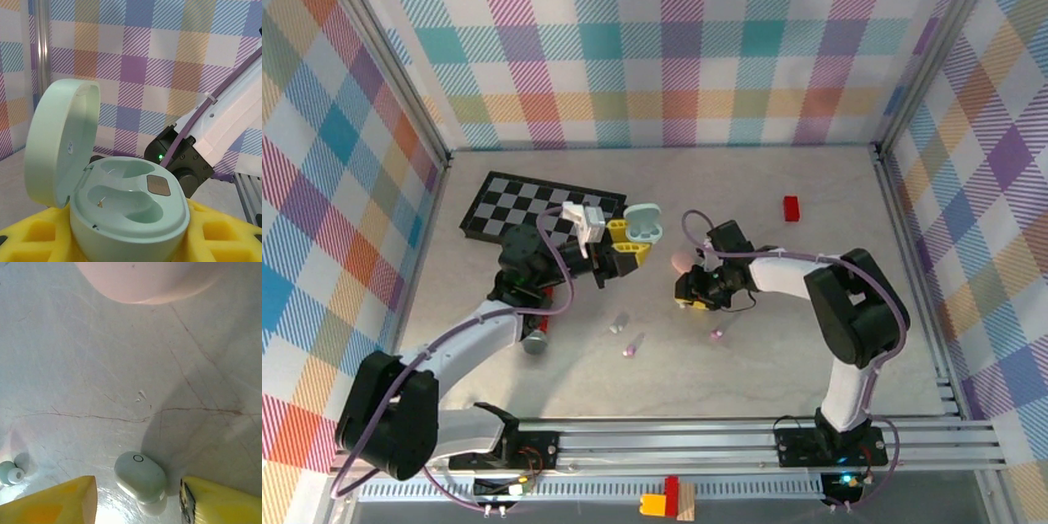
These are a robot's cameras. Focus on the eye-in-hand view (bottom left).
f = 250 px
Length of the straight line joining the pale green earbud at (138, 473) and the pink case at (143, 269)? I need it in centimetres. Just the number.
Answer: 7
Length of the straight line joining the spot at (252, 394) and the spot at (217, 301)? I need it in centimetres. Just the number.
Answer: 3
Length of the straight line joining the spot at (167, 509) and the spot at (215, 398)? I need it in centimetres. Just the number.
Answer: 6
